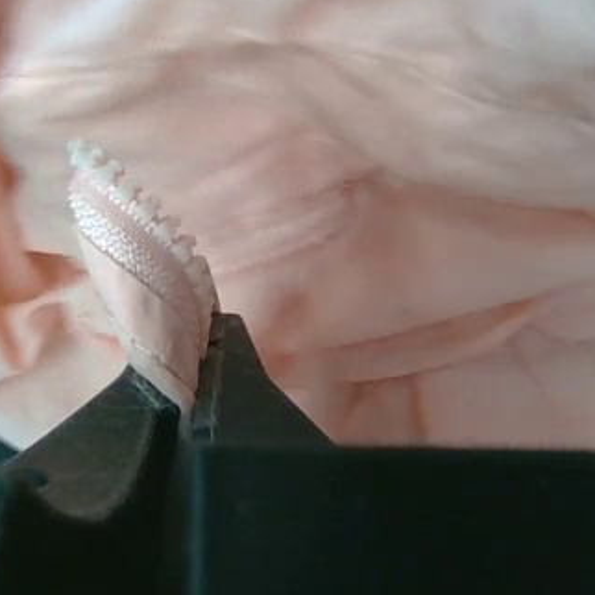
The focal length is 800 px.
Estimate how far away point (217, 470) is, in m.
0.034
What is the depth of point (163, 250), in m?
0.111
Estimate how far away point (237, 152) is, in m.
0.175
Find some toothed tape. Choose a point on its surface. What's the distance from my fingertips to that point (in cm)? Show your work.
Where the fingertips would meet: at (199, 332), depth ≈ 14.9 cm
Toothed tape: at (132, 239), depth ≈ 10.8 cm
Forward = object depth - fingertip depth = 10.8 - 14.9 = -4.1 cm
Right of the fingertips ≈ -0.7 cm
Down from the fingertips ≈ -1.7 cm
Distance = sqrt(forward^2 + right^2 + down^2) = sqrt((-4.1)^2 + (-0.7)^2 + (-1.7)^2) = 4.5 cm
